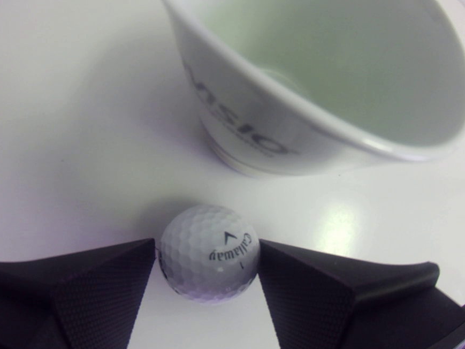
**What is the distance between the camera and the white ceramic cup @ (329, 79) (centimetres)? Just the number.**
10.0

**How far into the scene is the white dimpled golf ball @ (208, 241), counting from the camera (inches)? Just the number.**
3.9

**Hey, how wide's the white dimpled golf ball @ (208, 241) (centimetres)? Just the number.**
4.4

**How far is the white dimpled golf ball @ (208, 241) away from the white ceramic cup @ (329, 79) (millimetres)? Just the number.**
94

